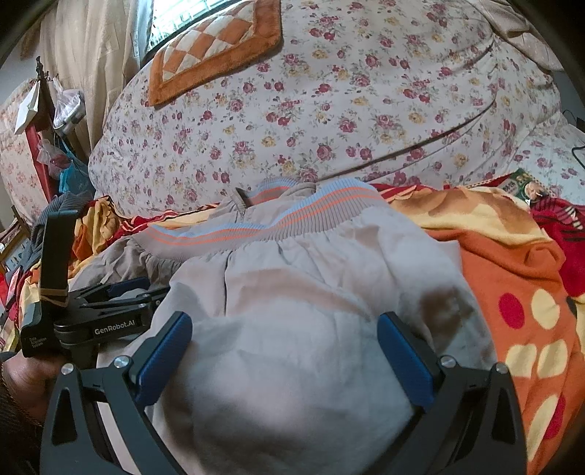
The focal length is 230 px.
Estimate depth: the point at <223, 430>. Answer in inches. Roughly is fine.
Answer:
3 inches
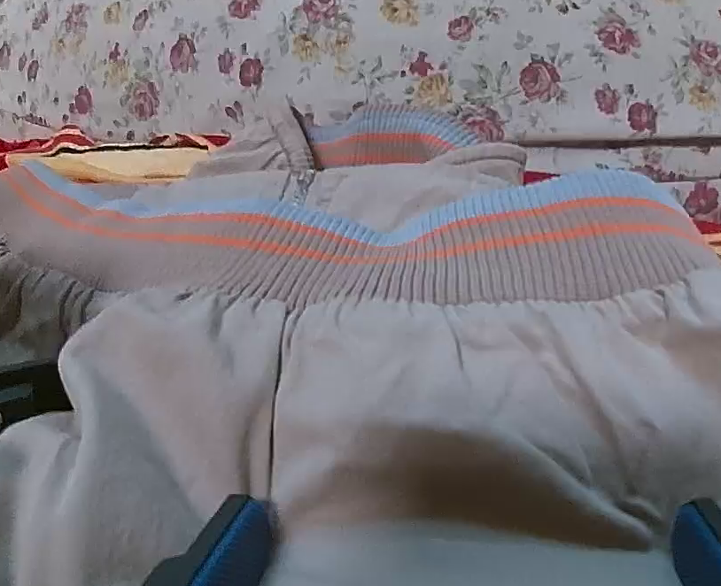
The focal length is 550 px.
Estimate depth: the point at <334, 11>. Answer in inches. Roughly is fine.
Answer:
13 inches
